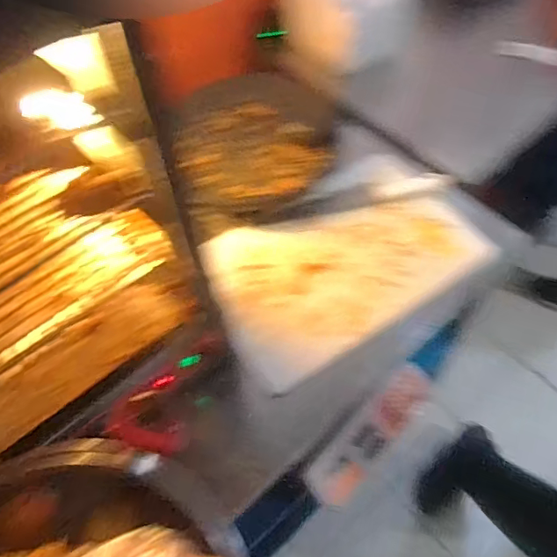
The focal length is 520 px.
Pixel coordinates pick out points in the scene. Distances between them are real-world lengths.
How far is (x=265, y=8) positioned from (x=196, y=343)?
37.24 inches

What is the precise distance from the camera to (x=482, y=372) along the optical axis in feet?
6.096

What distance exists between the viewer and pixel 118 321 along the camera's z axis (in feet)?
2.315

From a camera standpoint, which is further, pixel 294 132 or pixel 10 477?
pixel 294 132

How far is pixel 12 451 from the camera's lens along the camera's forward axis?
1.969 ft

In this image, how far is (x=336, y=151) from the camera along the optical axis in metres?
0.987

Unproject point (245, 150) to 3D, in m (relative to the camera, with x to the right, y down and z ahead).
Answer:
(-0.062, -0.239, 0.964)

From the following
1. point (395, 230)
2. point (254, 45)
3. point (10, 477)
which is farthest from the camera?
point (254, 45)

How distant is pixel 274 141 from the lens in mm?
989

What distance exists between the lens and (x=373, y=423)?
994 mm

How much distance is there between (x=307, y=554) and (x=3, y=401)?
123.4 centimetres

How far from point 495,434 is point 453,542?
1.415 feet

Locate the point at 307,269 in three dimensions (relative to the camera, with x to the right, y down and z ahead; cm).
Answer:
(5.1, -1.6, 88.7)

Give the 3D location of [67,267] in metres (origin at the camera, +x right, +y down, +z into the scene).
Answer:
(-0.298, -0.015, 0.726)

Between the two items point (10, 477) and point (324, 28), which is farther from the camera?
point (324, 28)

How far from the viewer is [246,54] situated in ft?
4.408

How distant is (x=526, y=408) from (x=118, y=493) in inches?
58.73

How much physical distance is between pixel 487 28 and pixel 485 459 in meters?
1.208

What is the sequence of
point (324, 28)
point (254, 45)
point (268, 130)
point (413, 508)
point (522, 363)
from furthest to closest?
point (522, 363) > point (413, 508) > point (254, 45) > point (324, 28) > point (268, 130)

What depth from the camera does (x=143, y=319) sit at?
2.349 ft

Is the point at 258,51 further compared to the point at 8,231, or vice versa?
the point at 258,51

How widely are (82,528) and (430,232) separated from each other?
685 mm

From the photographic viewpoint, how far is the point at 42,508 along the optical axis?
24.20 inches
